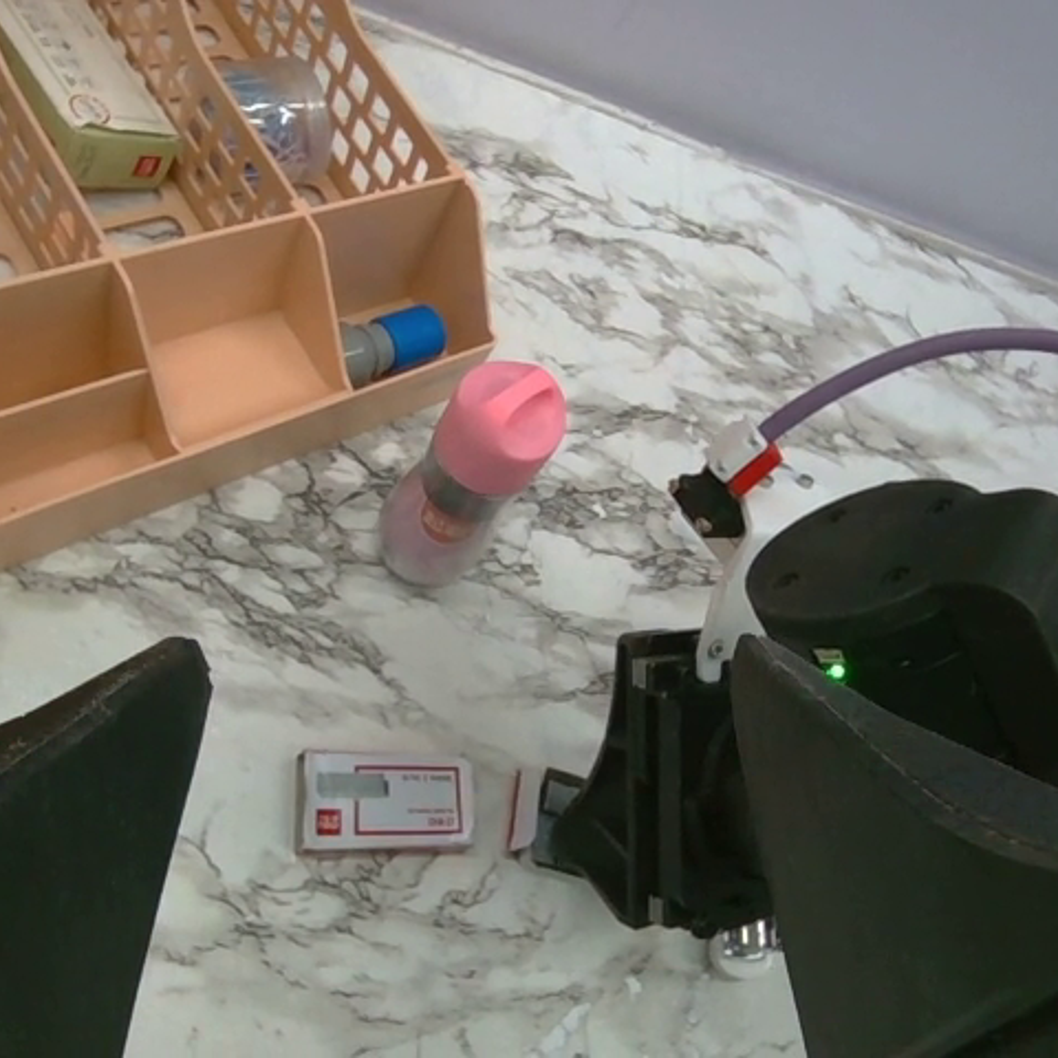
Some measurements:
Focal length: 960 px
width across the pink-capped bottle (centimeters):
3.5
